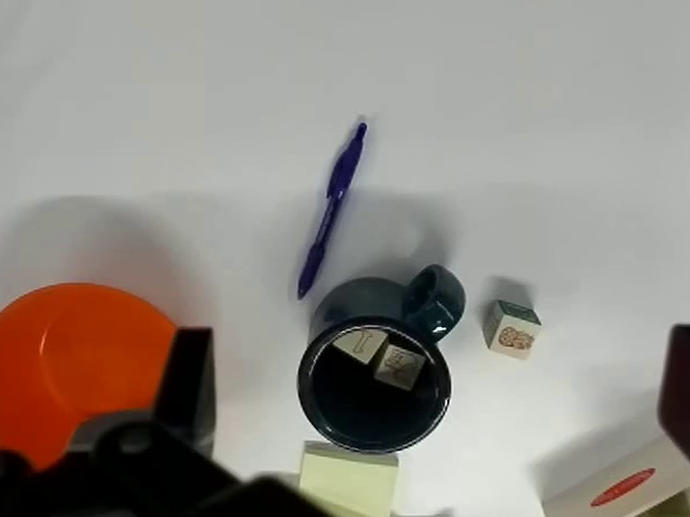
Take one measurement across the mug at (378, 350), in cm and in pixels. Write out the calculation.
Physical span: about 12.6 cm
Endpoints: (363, 452), (390, 280)
Span in the image = sqrt((390 - 363)^2 + (452 - 280)^2) = 174 px
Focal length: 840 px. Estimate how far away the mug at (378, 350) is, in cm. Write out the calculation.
Depth = focal length * physical span / span in the image = 840 * 12.6 / 174 = 60.8 cm
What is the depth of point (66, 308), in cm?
65.6
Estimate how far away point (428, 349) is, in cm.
55.9
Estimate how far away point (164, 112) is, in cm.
61.1
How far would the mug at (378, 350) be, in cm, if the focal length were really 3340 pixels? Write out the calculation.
Depth = focal length * physical span / span in the image = 3340 * 12.6 / 174 = 241.9 cm
